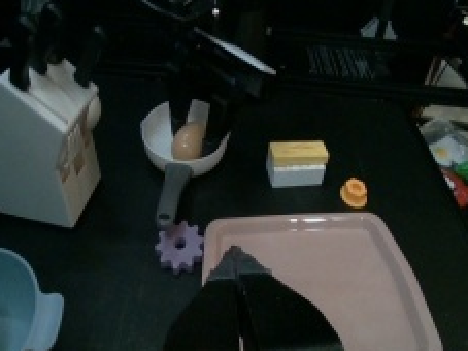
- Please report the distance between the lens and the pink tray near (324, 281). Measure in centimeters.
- Approximately 33.3 cm.
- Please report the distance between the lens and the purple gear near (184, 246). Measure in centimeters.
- Approximately 35.0 cm.
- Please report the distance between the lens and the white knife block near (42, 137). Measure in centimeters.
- Approximately 29.6 cm.
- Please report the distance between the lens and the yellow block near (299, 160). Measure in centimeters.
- Approximately 40.1 cm.
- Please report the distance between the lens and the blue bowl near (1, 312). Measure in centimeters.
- Approximately 28.5 cm.
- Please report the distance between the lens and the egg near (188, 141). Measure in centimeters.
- Approximately 38.6 cm.
